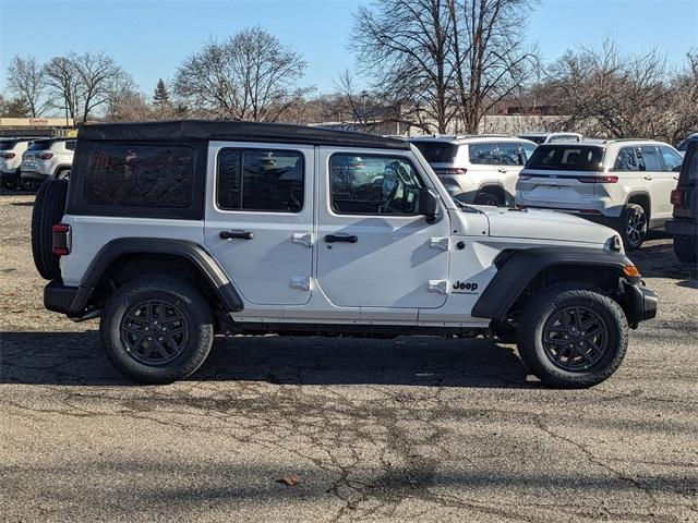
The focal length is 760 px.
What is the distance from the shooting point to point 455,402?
5.37m

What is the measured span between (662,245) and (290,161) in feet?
31.9

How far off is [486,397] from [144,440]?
2409 millimetres

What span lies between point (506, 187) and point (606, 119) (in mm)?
13713

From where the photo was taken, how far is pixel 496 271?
5.61 meters

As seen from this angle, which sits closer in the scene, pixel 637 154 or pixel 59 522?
pixel 59 522

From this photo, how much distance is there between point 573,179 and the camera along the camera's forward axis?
11836 millimetres

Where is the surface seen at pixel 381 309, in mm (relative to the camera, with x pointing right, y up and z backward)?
(237, -357, -5598)

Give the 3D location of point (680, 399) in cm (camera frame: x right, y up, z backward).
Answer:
(239, -100, -549)

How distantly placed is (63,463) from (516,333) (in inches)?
128

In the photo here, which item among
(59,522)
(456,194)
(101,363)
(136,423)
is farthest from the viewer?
(456,194)

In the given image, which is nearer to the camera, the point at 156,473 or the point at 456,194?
the point at 156,473

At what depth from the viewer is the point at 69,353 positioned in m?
6.47

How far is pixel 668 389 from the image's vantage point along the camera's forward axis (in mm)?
5707

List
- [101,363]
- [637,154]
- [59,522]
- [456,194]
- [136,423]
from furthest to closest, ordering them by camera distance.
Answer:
[456,194]
[637,154]
[101,363]
[136,423]
[59,522]

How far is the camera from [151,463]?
4246mm

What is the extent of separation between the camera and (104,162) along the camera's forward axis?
5609mm

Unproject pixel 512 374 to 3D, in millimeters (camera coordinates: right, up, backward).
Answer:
(1301, -900, -6066)

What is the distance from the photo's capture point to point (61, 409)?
16.9 feet

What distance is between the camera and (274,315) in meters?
5.64

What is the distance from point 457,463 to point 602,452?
90cm

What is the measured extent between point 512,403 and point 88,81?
74524mm
